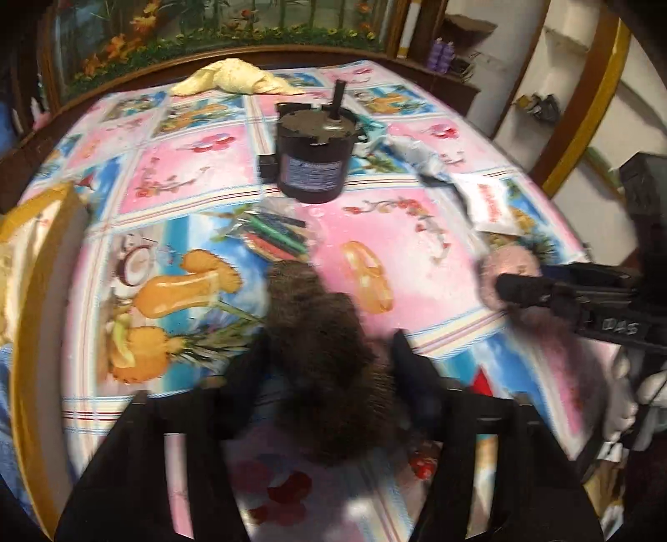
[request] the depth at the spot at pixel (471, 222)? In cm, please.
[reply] Roughly 21.1 centimetres from the viewpoint.
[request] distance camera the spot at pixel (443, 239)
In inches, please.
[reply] It's about 7.5 inches away.
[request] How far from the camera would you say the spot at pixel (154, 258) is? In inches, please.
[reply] Close to 5.7 inches.
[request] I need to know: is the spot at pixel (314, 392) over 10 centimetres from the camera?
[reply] no
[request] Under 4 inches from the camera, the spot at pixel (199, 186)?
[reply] no
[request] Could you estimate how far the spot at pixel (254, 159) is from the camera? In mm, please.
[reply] Approximately 215 millimetres.
